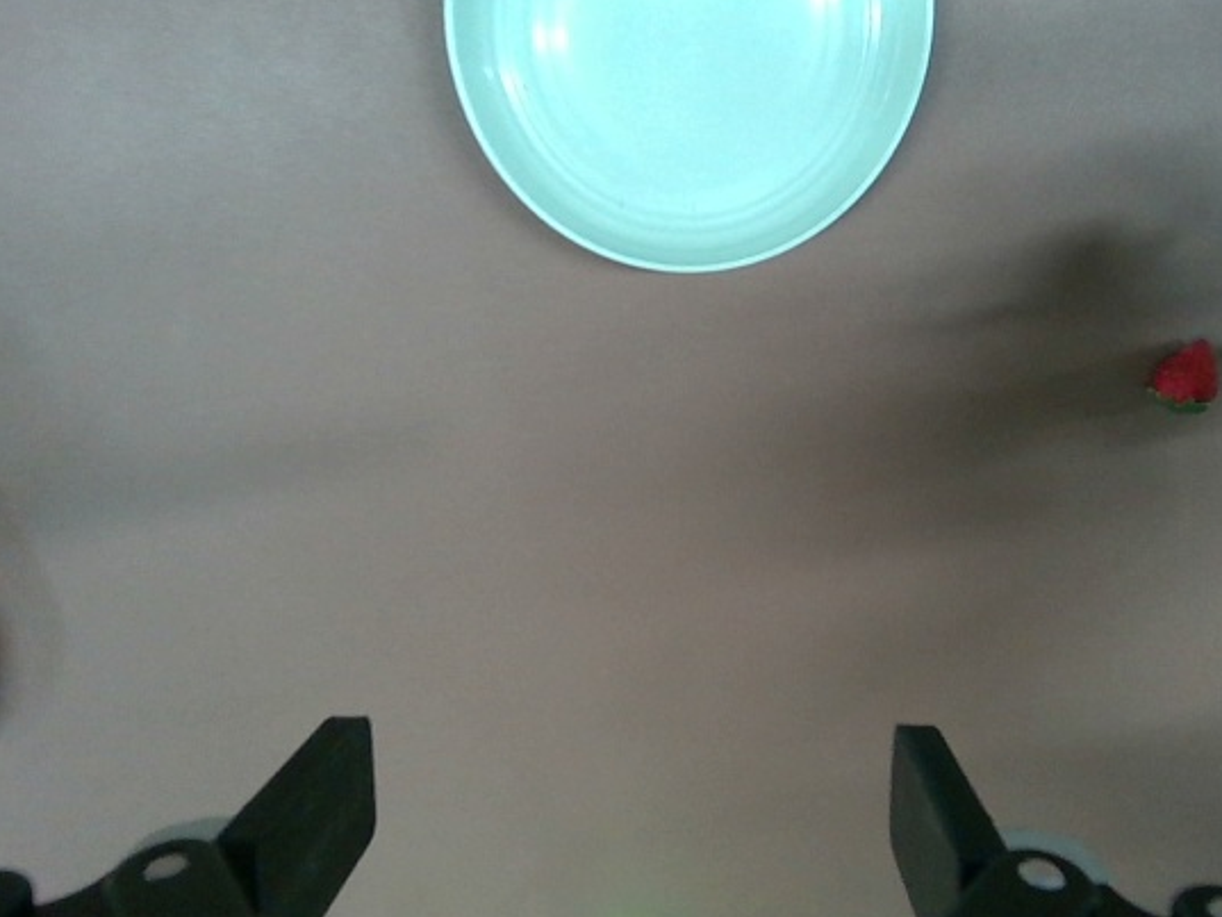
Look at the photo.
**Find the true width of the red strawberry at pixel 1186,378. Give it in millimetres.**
roughly 33 mm

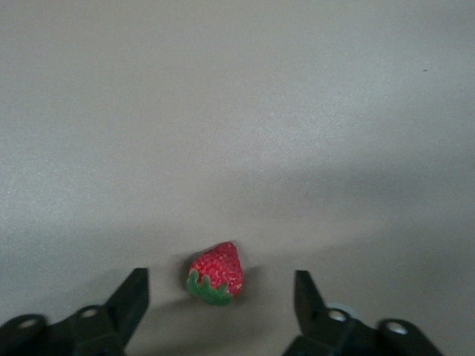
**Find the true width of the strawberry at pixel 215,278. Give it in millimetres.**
roughly 33 mm

